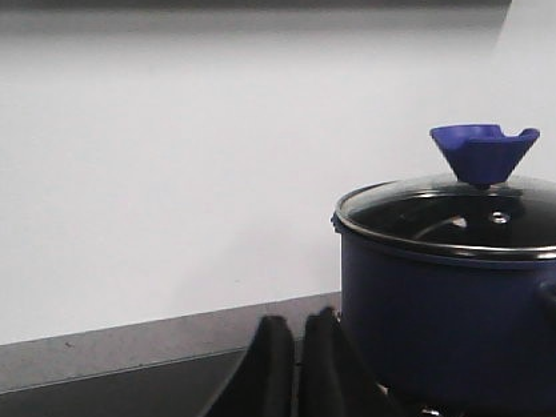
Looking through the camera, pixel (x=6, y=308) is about 571 millimeters away.
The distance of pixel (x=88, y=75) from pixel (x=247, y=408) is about 509 millimeters.
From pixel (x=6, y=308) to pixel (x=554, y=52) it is 580 millimeters.
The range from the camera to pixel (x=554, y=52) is 672 millimeters.
